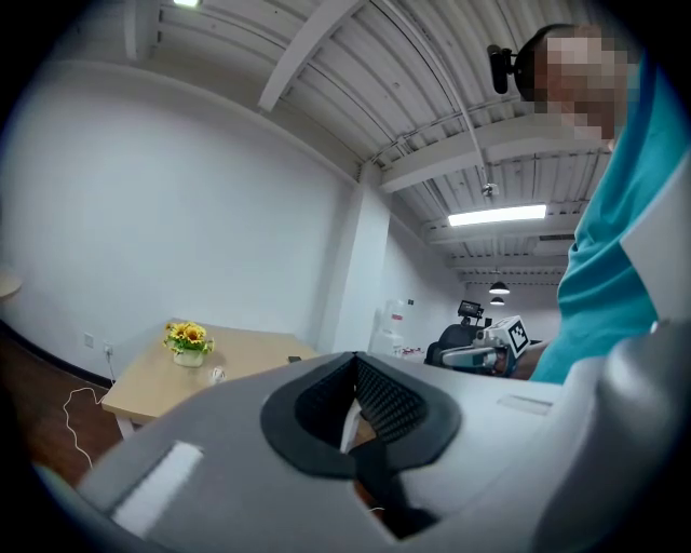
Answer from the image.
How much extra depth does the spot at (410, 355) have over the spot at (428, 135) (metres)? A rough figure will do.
about 1.1 m
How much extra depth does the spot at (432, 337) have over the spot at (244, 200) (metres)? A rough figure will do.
about 2.3 m
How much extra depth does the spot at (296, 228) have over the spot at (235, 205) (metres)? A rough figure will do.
about 0.3 m
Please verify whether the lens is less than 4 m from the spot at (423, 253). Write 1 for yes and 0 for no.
1
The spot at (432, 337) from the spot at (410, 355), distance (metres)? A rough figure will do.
about 1.4 m
